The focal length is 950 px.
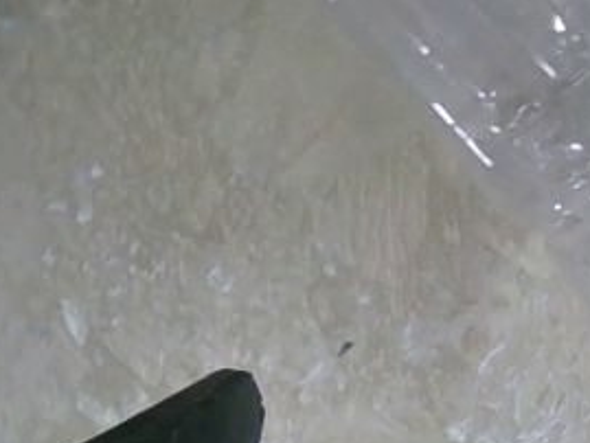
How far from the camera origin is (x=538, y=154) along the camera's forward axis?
0.739 feet

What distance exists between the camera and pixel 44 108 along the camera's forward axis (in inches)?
9.41

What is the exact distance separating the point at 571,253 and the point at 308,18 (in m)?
0.084

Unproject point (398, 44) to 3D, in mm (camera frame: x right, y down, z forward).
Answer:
(24, -41, 224)

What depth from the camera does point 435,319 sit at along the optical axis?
239 millimetres

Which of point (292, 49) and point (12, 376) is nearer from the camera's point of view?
point (292, 49)

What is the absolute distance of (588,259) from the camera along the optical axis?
22.9cm

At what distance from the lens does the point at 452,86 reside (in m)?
0.224

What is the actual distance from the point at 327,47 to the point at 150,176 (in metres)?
0.052

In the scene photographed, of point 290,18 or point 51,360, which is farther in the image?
point 51,360

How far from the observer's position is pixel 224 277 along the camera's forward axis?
0.243m

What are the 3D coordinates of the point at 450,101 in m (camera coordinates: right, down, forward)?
(0.037, -0.028, 0.225)

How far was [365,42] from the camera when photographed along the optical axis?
0.737 ft

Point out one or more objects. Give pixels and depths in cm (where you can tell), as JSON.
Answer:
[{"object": "clear bottle", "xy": [588, 169]}, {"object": "desk", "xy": [40, 301], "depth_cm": 25.1}]

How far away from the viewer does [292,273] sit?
0.790 feet

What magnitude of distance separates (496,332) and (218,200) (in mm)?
75

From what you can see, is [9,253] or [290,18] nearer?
[290,18]

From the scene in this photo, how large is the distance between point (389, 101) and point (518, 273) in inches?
2.07
